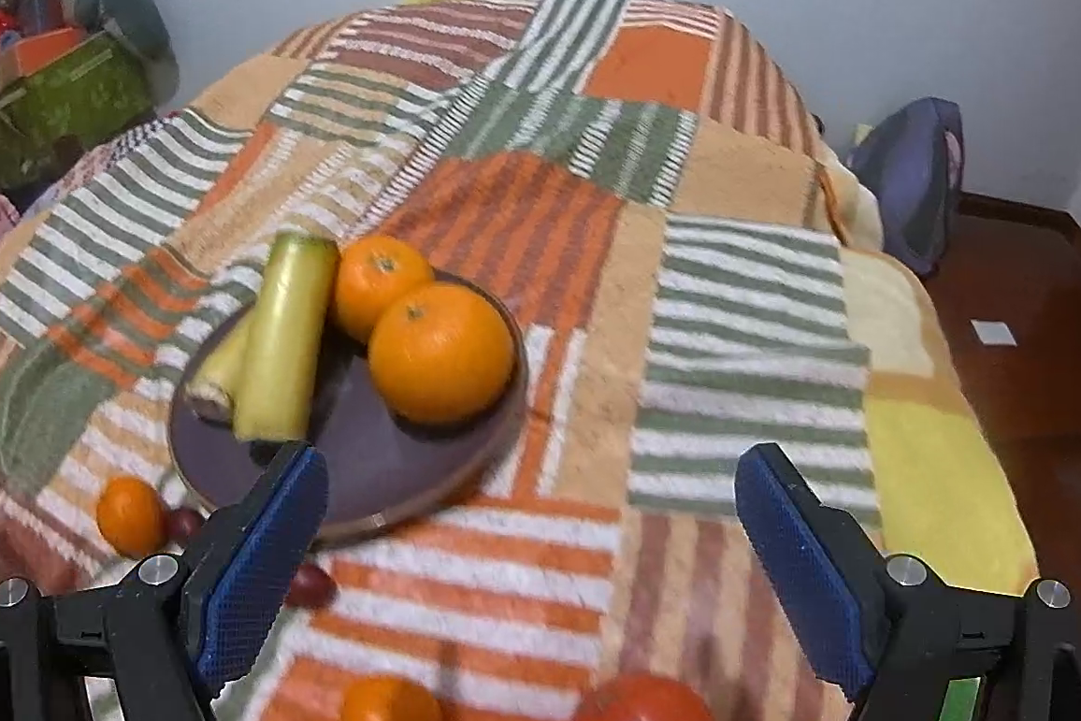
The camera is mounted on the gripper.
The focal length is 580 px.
Hey, quick question: would the orange at [443, 346] be too wide for the gripper if the fingers open to 100mm? -> nope
In the photo, compared with the dark purple plate at [392, 468], is the orange at [443, 346] down or up? -> up
